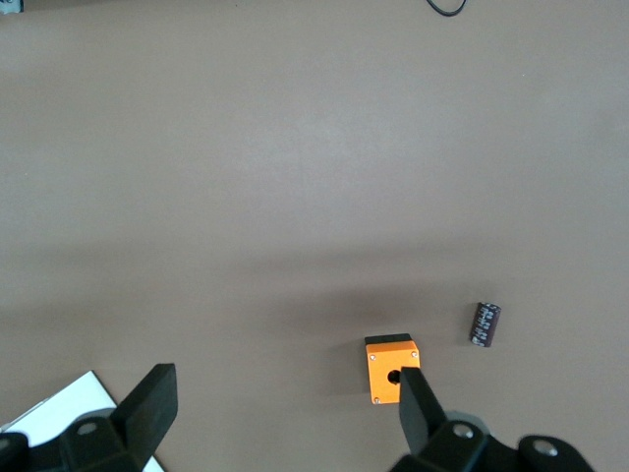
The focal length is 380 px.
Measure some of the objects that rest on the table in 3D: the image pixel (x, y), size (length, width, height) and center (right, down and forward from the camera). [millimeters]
black cylindrical capacitor: [486, 317], [65, 25, 29], [256, 132, 570] mm

